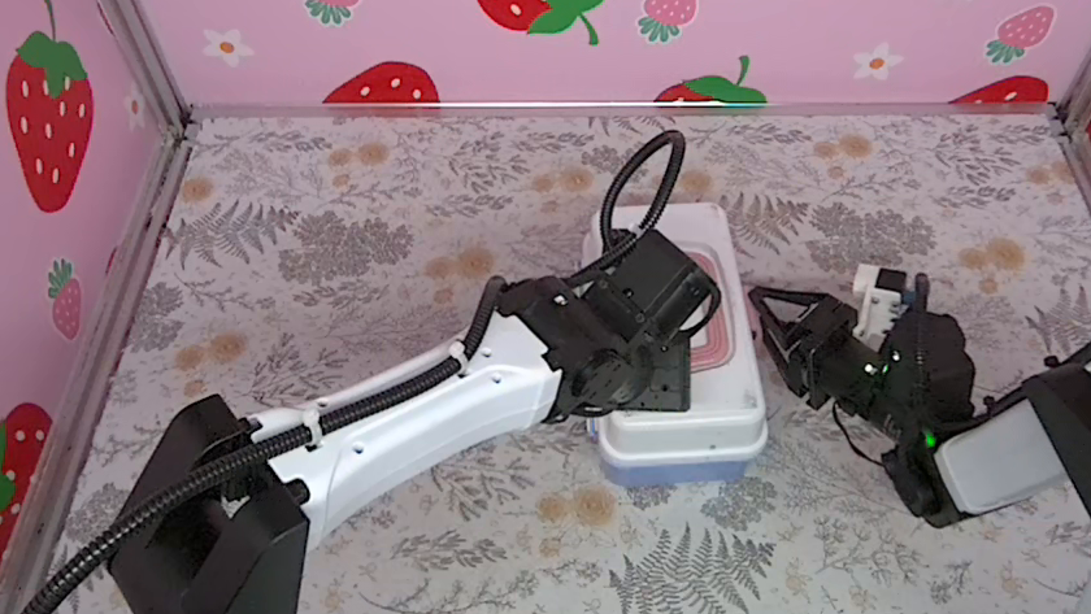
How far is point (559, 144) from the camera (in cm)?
120.9
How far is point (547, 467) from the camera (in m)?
0.934
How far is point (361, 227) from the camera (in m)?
1.128
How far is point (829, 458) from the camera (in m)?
0.941
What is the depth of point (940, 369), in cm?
74.1
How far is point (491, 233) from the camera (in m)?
1.120
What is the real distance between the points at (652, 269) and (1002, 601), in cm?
49.7
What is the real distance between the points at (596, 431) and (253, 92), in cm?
68.3
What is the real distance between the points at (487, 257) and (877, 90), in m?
0.569
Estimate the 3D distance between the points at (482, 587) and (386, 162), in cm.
53.9
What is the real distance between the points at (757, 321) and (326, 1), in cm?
64.3
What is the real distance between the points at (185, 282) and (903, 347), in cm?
77.4
